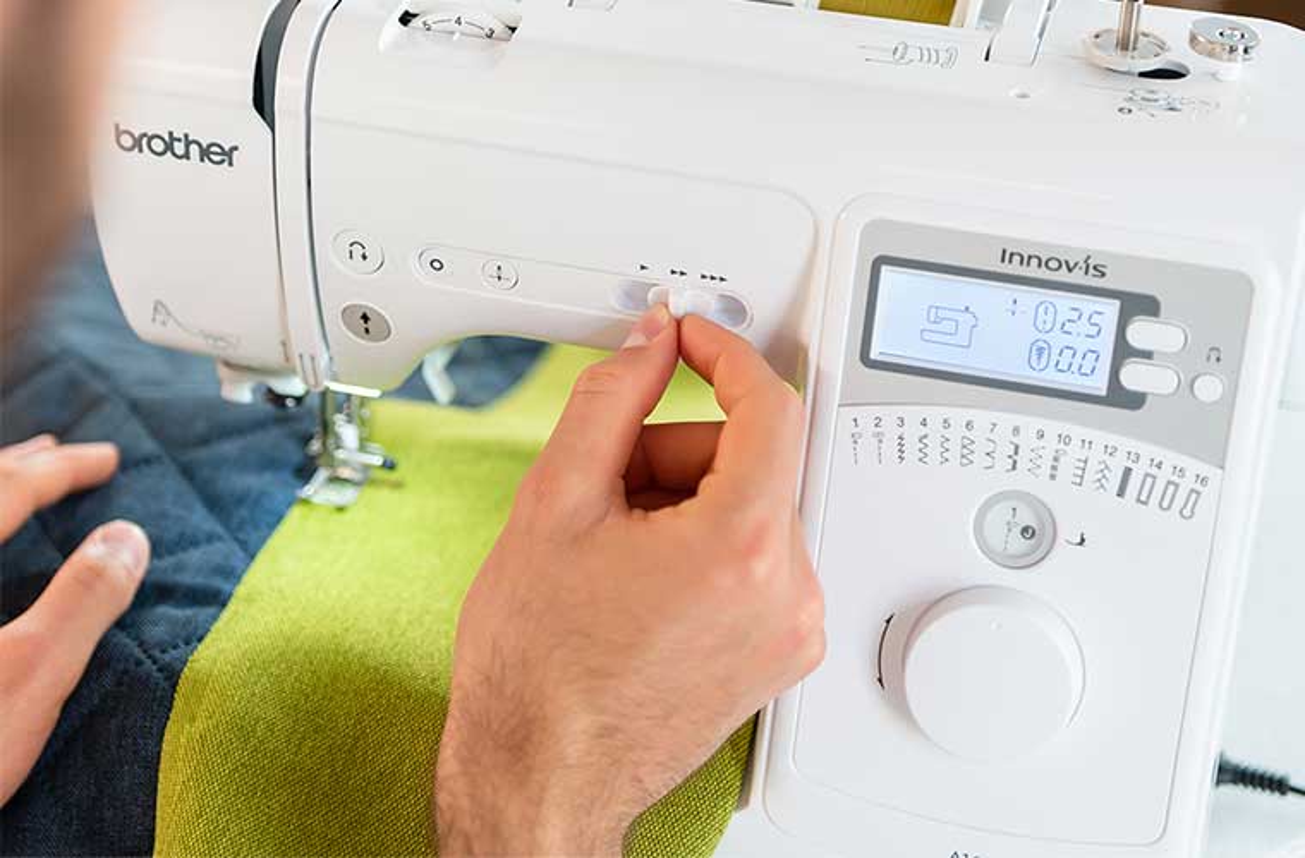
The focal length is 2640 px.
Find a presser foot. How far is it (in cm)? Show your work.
Position in the image: (342, 452)
Opposite edges: (335, 507), (351, 395)
Size in the image = √((351 - 335)² + (507 - 395)²) = 113 px
Real size ≈ 3.2 cm
Depth = focal length × real size / size in the image = 2640 × 3.2 / 113 = 74.8 cm
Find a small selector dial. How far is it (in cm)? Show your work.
Position in the image: (991, 673)
Opposite edges: (904, 654), (1082, 692)
Size in the image = √((1082 - 904)² + (692 - 654)²) = 182 px
Real size ≈ 4.4 cm
Depth = focal length × real size / size in the image = 2640 × 4.4 / 182 = 63.8 cm
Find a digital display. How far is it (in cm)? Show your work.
Position in the image: (995, 330)
Opposite edges: (874, 311), (1113, 349)
Size in the image = √((1113 - 874)² + (349 - 311)²) = 242 px
Real size ≈ 5.7 cm
Depth = focal length × real size / size in the image = 2640 × 5.7 / 242 = 62.2 cm
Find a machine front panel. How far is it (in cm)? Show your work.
Position in the image: (1019, 531)
Opposite edges: (983, 829), (1055, 247)
Size in the image = √((1055 - 983)² + (829 - 247)²) = 586 px
Real size ≈ 14.0 cm
Depth = focal length × real size / size in the image = 2640 × 14.0 / 586 = 63.1 cm
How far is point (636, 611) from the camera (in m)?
0.609
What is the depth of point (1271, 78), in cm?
63.5
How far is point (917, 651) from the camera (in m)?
0.635
